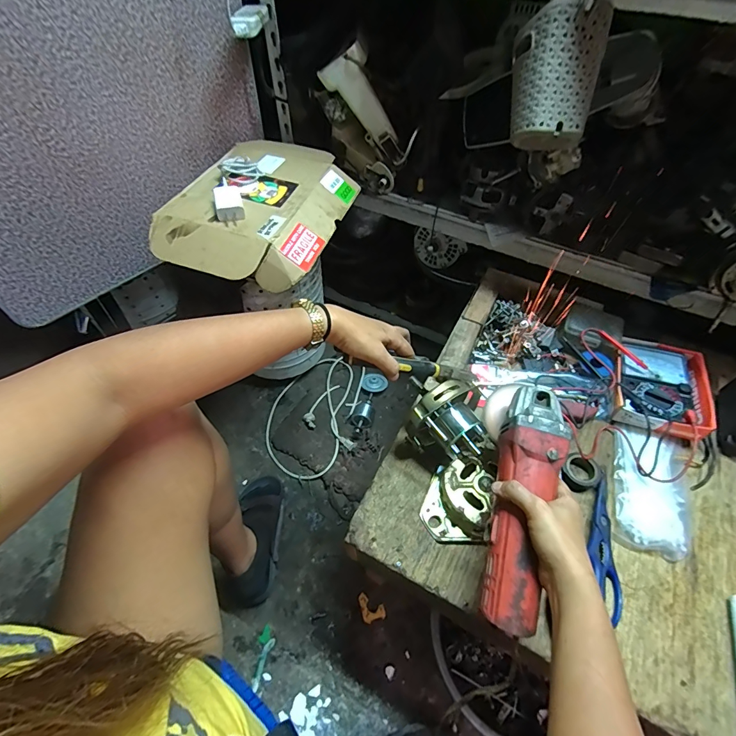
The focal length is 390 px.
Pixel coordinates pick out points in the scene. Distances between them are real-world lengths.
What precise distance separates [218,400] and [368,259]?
541 millimetres

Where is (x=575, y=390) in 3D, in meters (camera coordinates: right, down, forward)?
(0.338, 0.036, 0.633)

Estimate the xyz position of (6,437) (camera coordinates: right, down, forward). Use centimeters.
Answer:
(-21.3, 4.1, 22.8)

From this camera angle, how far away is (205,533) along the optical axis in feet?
1.50

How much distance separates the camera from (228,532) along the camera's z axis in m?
0.59

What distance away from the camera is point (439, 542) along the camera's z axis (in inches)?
20.20

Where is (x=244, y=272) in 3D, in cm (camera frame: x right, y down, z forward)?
(-18.4, -14.2, 57.8)

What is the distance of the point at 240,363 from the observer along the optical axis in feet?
1.23

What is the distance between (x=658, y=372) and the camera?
63.3cm

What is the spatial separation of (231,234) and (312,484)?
1.842 ft

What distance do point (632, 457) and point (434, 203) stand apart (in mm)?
590

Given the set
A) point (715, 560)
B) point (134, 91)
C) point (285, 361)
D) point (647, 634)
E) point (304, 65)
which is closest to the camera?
point (647, 634)

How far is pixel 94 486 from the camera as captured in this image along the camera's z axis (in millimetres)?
387

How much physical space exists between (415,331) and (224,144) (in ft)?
2.11

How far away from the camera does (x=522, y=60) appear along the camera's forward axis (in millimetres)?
527

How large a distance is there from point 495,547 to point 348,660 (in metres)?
0.48

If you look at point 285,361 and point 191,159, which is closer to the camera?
point 191,159

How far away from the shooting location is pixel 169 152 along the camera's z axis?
0.70 metres

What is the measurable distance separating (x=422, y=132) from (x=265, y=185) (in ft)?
1.07

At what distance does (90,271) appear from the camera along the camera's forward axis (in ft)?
2.34

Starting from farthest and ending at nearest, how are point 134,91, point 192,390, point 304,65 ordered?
point 304,65 → point 134,91 → point 192,390

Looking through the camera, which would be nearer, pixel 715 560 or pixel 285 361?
pixel 715 560
